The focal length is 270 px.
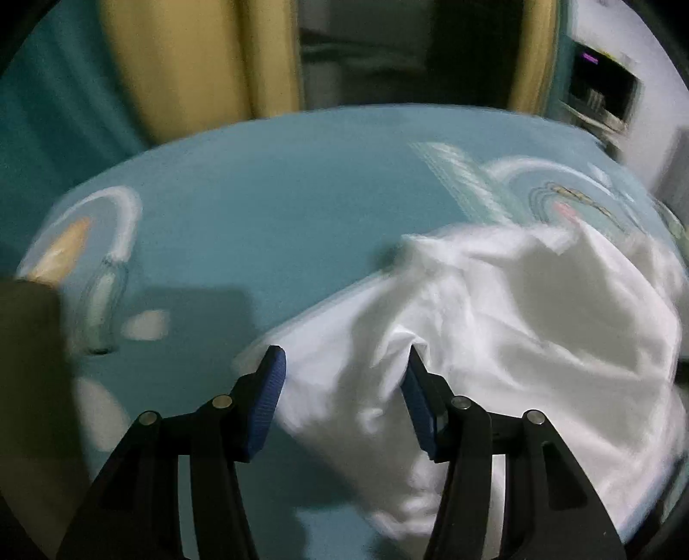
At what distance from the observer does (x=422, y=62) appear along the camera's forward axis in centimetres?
83.1

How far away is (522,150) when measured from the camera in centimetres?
25.9

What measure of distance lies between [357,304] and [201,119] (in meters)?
0.33

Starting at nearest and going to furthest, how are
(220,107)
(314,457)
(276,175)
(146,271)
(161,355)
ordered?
(314,457)
(161,355)
(146,271)
(276,175)
(220,107)

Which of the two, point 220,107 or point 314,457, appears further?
point 220,107

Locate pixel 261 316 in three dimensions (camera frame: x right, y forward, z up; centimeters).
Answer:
(-4.5, 14.1, -2.1)

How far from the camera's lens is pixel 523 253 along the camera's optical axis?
155 mm

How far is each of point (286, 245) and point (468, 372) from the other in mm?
132

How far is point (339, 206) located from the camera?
189 mm

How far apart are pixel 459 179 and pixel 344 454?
9.03 inches

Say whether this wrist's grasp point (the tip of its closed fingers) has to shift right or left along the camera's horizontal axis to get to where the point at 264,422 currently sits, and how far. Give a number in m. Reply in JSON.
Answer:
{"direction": "left", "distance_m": 0.026}

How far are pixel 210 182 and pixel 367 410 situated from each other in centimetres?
22.7

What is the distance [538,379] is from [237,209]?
239mm

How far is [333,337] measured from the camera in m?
0.13

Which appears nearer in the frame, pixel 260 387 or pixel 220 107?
pixel 260 387

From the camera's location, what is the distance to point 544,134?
1.003 ft

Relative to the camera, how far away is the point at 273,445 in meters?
0.10

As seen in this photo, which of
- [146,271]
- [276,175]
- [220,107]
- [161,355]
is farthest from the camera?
[220,107]

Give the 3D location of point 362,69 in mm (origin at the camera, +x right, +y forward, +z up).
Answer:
(88, 895, 929)

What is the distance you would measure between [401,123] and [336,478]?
1.115ft

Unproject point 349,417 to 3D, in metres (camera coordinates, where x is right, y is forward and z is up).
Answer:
(0.003, 0.104, -0.060)

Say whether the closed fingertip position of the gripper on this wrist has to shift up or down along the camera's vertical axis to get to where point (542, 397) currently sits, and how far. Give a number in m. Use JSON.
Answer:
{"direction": "down", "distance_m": 0.034}

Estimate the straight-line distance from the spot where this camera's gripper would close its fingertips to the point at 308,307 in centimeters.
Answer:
3.0

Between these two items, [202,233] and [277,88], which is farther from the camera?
[277,88]

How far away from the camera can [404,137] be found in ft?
0.83

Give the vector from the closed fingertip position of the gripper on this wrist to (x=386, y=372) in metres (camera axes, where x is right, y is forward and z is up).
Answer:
(0.019, -0.025, -0.004)

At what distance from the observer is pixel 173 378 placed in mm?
118
